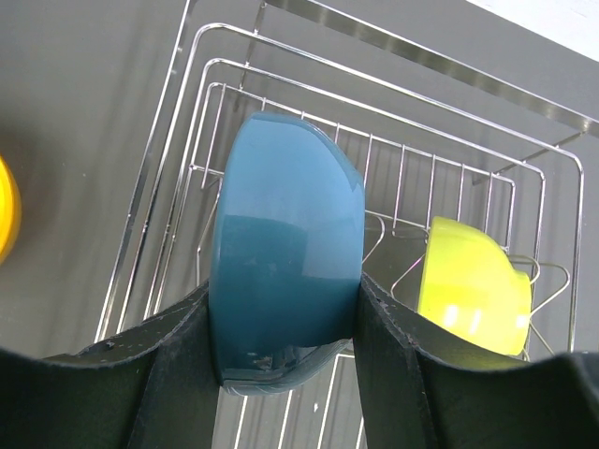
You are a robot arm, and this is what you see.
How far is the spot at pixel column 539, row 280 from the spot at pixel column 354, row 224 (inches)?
Estimated: 13.1 in.
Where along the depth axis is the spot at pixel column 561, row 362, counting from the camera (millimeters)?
I'd estimate 35 mm.
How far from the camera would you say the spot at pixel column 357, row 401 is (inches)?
Depth: 11.4 in.
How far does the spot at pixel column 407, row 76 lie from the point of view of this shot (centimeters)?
33.6 cm.
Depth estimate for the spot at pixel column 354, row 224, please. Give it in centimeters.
About 11.9 cm.
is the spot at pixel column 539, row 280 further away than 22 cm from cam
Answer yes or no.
Yes.
